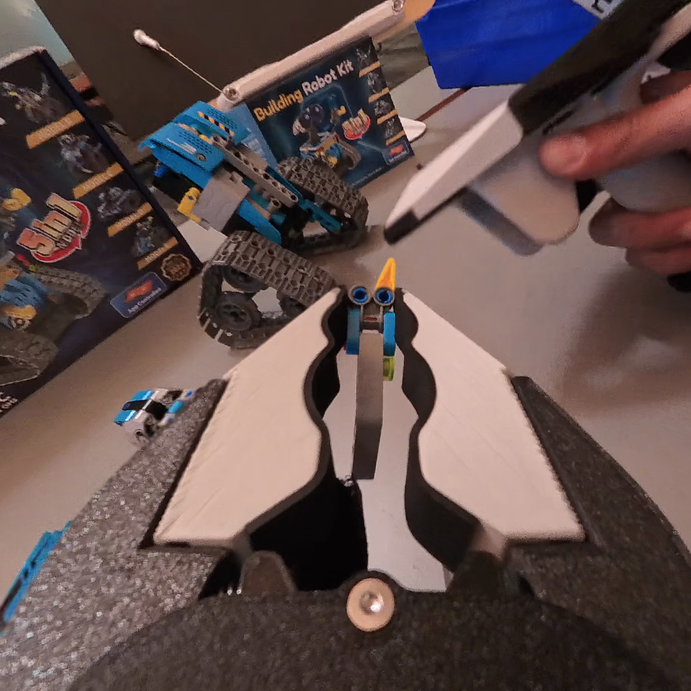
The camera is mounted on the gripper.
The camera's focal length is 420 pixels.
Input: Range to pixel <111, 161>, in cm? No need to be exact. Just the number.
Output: 39
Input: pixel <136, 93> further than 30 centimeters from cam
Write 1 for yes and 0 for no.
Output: 1
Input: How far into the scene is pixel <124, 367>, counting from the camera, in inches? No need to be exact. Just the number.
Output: 16
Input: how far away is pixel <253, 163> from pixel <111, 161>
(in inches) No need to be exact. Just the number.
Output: 7
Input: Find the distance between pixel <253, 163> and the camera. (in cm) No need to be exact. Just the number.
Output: 31
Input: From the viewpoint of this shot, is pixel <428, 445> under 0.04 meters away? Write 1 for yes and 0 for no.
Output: 0
